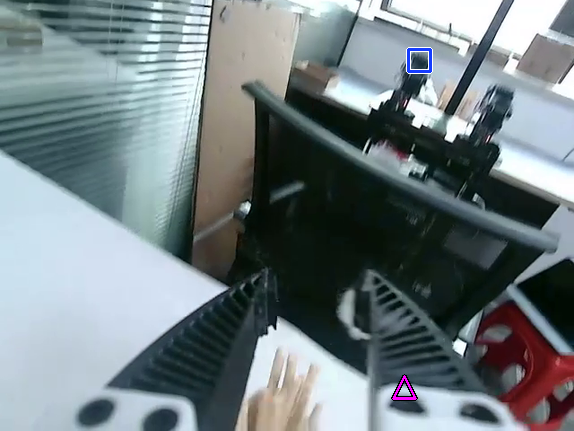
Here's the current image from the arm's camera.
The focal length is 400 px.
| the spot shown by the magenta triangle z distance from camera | 8.1 cm |
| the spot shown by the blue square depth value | 116.2 cm |
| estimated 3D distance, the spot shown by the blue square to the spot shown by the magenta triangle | 122.7 cm |
